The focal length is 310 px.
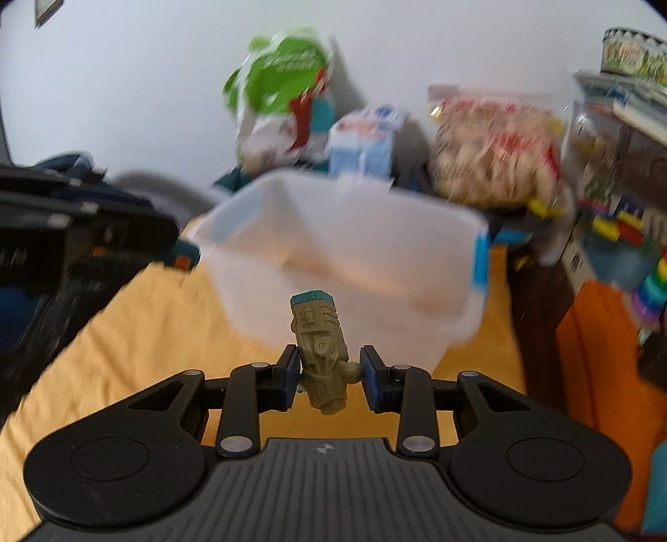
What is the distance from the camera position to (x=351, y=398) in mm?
285

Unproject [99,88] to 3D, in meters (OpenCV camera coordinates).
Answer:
(-0.712, -0.594, 0.613)

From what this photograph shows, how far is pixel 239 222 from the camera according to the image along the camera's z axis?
1.063 feet

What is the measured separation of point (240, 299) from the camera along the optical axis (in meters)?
0.286

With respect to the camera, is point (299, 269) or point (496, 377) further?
point (299, 269)

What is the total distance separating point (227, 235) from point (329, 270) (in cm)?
15.5

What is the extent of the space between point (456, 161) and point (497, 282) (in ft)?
0.589

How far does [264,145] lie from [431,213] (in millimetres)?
299

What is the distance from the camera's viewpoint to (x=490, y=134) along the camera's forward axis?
0.375 m

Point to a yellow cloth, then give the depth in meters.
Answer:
(138, 334), 0.328 meters

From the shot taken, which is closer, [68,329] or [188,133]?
[68,329]

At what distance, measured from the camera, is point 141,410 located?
0.199 feet

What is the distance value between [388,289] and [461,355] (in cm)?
12.7

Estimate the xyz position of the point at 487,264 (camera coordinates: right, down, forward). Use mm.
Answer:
(127, -14, 230)

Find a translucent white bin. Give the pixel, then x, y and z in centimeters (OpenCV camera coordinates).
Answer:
[346,250], at (1.9, -3.8, 39.1)

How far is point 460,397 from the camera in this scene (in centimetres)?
8.2

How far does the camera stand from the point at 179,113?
64.3 centimetres

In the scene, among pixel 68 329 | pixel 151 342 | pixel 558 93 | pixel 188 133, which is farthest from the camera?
pixel 188 133

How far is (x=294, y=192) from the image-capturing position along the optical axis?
14.43 inches
